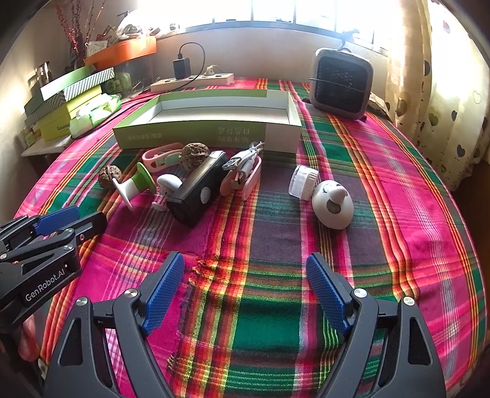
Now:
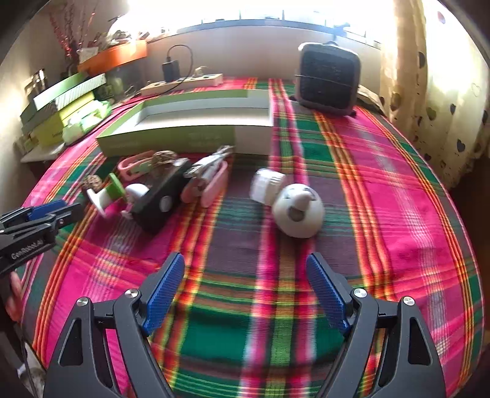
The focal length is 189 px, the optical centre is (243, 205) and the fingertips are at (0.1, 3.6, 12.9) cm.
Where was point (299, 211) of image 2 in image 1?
[337, 205]
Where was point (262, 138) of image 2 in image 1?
[290, 137]
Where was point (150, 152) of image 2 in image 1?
[176, 144]
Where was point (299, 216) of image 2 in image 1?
[336, 209]
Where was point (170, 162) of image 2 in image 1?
[203, 155]
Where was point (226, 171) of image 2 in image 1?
[260, 166]
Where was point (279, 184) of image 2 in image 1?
[315, 179]
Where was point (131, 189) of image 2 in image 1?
[166, 180]
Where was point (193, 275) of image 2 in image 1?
[238, 267]
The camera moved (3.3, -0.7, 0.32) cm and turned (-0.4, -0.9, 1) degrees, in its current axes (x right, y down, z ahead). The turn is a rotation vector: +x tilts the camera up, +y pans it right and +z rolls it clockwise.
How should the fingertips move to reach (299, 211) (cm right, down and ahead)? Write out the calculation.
Match in image 1: (337, 205)
Lens distortion: too large to triangulate
Estimated depth: about 12.6 cm
Right of the camera: about 3.9 cm
Down from the camera: about 0.5 cm
Offset = (right, down, depth) - fingertips = (3.9, 0.5, 12.6) - (0.1, 3.6, 12.9) = (3.8, -3.1, -0.3) cm
Would closing now pinch that exact spot? no
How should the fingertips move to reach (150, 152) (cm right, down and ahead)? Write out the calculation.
Match in image 1: (176, 144)
Lens distortion: too large to triangulate
Estimated depth: about 18.9 cm
Right of the camera: about -10.6 cm
Down from the camera: about -5.9 cm
Offset = (right, down, depth) - fingertips = (-10.6, -5.9, 18.9) - (0.1, 3.6, 12.9) = (-10.7, -9.5, 6.0) cm
Would closing now pinch that exact spot? no
